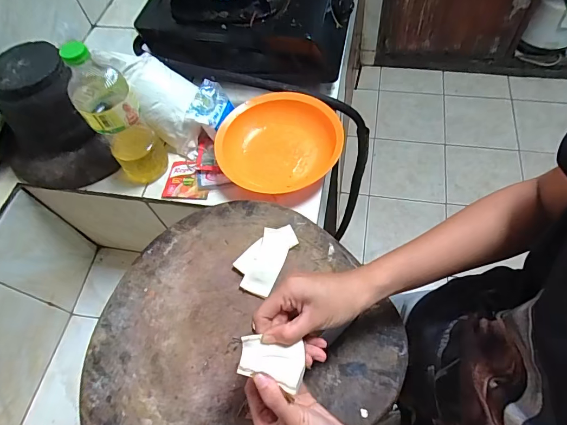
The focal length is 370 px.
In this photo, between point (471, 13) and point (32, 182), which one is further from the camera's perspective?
point (471, 13)

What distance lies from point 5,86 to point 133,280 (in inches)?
13.02

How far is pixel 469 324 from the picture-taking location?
349mm

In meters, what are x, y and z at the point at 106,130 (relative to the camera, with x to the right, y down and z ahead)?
(-0.246, -0.114, 0.523)

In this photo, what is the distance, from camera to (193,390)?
42.8 centimetres

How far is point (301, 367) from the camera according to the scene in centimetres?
32.0

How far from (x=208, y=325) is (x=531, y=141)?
157.3 centimetres

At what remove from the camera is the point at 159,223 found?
2.309 ft

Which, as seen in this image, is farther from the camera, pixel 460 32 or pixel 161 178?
pixel 460 32

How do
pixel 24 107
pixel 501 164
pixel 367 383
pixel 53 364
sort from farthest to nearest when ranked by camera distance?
pixel 501 164 → pixel 53 364 → pixel 24 107 → pixel 367 383

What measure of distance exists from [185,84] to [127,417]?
1.629 ft

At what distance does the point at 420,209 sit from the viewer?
1.398 m

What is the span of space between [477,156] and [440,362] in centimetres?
134.9

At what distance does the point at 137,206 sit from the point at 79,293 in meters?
0.322

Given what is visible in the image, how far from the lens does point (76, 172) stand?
0.625 metres

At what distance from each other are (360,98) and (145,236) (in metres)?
1.217

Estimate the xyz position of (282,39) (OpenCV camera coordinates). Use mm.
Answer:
(-1, -297, 636)

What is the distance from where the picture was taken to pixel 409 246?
1.191ft

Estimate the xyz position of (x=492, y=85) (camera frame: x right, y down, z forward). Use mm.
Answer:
(944, -573, 1649)

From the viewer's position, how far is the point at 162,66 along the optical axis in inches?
24.42

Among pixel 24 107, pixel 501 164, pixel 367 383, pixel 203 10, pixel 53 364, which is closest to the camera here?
pixel 367 383

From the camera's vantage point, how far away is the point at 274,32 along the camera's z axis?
630 mm

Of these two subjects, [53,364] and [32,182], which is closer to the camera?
[32,182]
